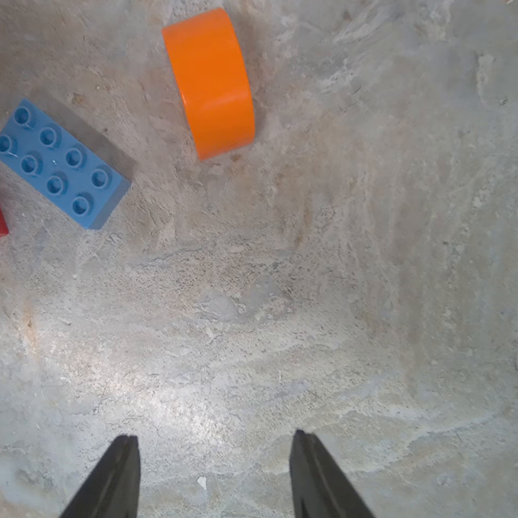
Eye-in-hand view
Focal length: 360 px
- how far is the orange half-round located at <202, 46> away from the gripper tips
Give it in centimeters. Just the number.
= 15.2
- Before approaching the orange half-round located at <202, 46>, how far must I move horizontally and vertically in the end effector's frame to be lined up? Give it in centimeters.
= left 0.7, up 8.9
